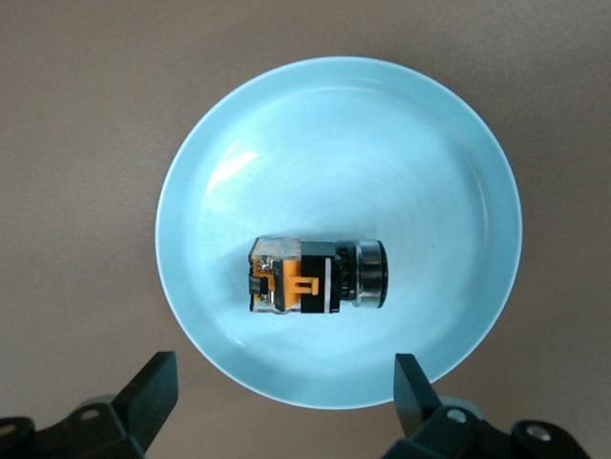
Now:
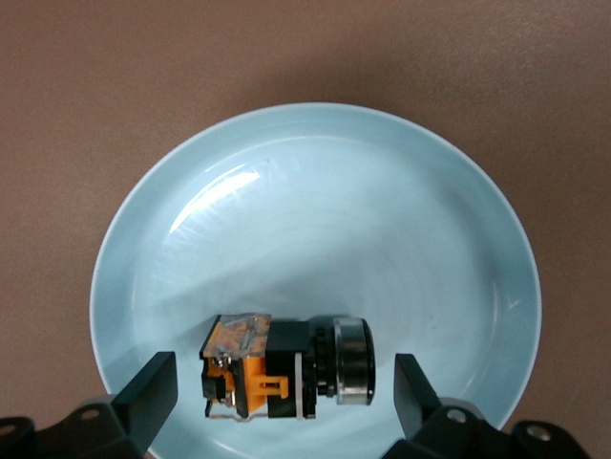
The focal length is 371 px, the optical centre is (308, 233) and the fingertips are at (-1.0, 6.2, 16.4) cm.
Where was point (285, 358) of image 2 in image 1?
[317, 262]
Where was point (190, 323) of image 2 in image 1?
[233, 244]
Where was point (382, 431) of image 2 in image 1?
[388, 343]
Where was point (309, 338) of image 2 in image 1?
[336, 250]
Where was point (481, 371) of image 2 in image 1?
[470, 292]
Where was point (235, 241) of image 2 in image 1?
[273, 174]
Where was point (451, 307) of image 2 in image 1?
[448, 237]
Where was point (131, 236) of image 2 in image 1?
[189, 168]
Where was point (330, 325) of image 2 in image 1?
[352, 244]
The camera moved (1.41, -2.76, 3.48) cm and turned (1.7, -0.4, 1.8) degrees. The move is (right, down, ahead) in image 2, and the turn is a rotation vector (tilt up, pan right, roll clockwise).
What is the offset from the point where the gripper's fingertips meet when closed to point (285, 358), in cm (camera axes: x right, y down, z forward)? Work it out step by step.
In image 1: (317, 262)
Lens distortion: small
Corrected for the turn = (317, 262) rotated by (-1.7, 0.4, -1.8) degrees = (321, 273)
Disparity in y = 273 − 358 = -85 px
Pixels from centre = 273 − 233 = 40 px
Depth = (focal length × move down − pixels from centre × move ahead) ÷ disparity = (371 × (-2.76) − 40 × 3.48) ÷ (-85) = (-1023.96 − 139.2) ÷ (-85) = -1163.16 ÷ (-85) = 13.7 cm
Right of the camera = (x − centre x) × depth ÷ focal length = (285 − 308) × 13.7 ÷ 371 = -0.8 cm
Down from the camera = (y − centre y) × depth ÷ focal length = (358 − 233) × 13.7 ÷ 371 = 4.6 cm
Offset = (right, down, depth) − fingertips = (-0.8, 4.6, 13.7) − (-1.0, 6.2, 16.4) = (0.2, -1.6, -2.7) cm
Would closing now pinch that exact spot? no
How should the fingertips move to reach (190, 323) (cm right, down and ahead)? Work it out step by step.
In image 1: (233, 244)
Lens distortion: small
Corrected for the turn = (233, 244) rotated by (-1.7, 0.4, -1.8) degrees = (236, 257)
Disparity in y = 257 − 323 = -66 px
Pixels from centre = 257 − 233 = 24 px
Depth = (focal length × move down − pixels from centre × move ahead) ÷ disparity = (371 × (-2.76) − 24 × 3.48) ÷ (-66) = (-1023.96 − 83.52) ÷ (-66) = -1107.48 ÷ (-66) = 16.8 cm
Right of the camera = (x − centre x) × depth ÷ focal length = (190 − 308) × 16.8 ÷ 371 = -5.3 cm
Down from the camera = (y − centre y) × depth ÷ focal length = (323 − 233) × 16.8 ÷ 371 = 4.1 cm
Offset = (right, down, depth) − fingertips = (-5.3, 4.1, 16.8) − (-1.0, 6.2, 16.4) = (-4.3, -2.1, 0.4) cm
Would closing now pinch that exact spot? no
